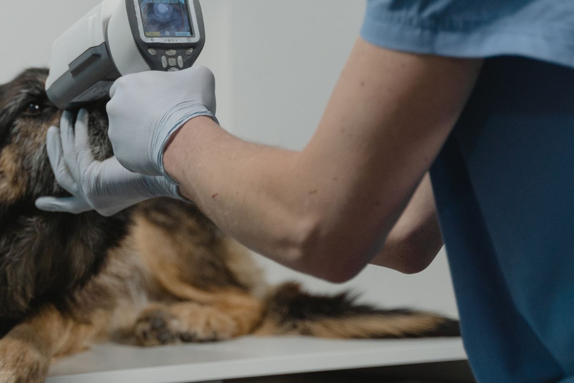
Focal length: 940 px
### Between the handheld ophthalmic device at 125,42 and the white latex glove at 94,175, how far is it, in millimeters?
They're about 187 millimeters apart.

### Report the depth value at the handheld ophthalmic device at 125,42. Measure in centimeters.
Somewhere near 100.6 centimeters.

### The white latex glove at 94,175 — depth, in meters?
I'd say 1.110 meters.

